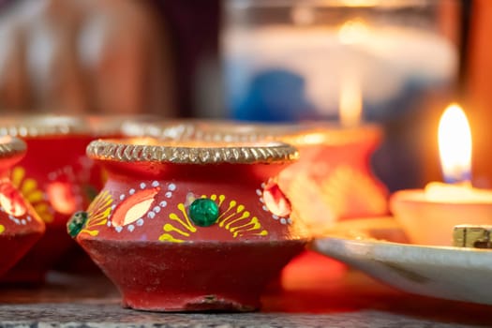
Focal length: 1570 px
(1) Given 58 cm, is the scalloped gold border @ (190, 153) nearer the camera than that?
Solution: yes
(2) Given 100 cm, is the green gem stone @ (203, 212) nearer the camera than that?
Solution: yes
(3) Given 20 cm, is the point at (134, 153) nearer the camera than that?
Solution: no
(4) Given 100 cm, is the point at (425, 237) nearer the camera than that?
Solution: yes
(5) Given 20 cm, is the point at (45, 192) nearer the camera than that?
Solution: no
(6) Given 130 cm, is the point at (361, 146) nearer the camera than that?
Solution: yes
